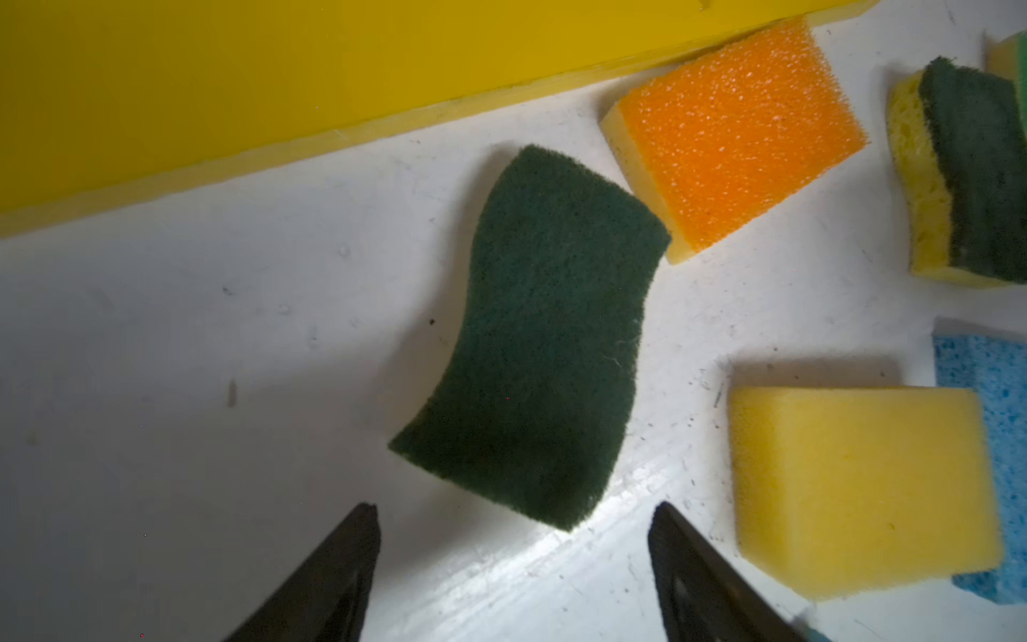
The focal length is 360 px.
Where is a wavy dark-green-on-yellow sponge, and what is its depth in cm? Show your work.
Location: (544, 338)
Edge pixels: (485, 498), (610, 181)
Size in the image = √((610 − 485)² + (498 − 181)²) = 341 px
Actual size ≈ 11.3 cm
Distance from the camera = focal length × actual size ÷ size in the image = 360 × 11.3 ÷ 341 = 11.9 cm
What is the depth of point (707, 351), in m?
0.162
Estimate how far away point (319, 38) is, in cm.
12.7
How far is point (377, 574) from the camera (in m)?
0.122
